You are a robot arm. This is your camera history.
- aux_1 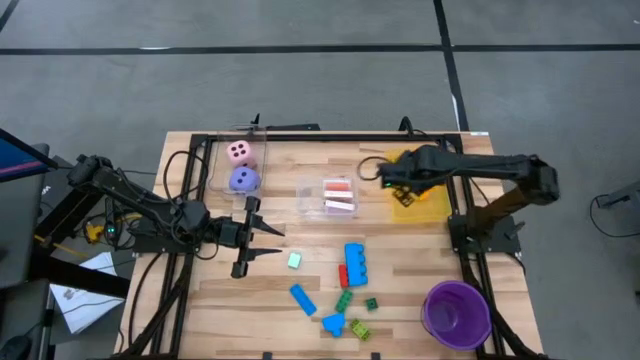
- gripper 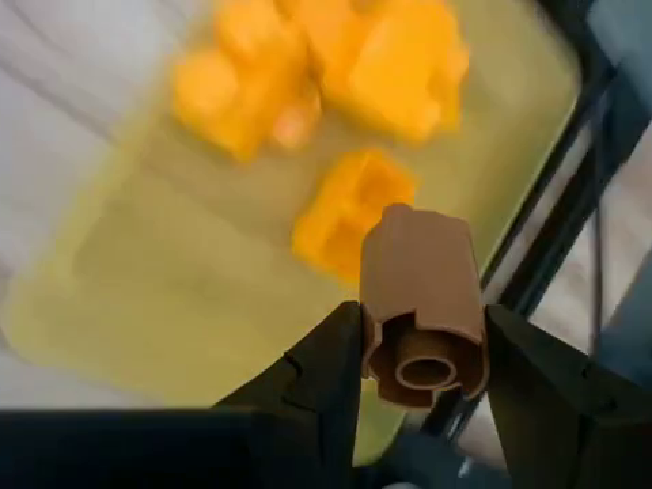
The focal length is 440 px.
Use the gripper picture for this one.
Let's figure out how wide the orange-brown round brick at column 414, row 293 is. 1.1 inches
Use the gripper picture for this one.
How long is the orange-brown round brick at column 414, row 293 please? 1.9 inches
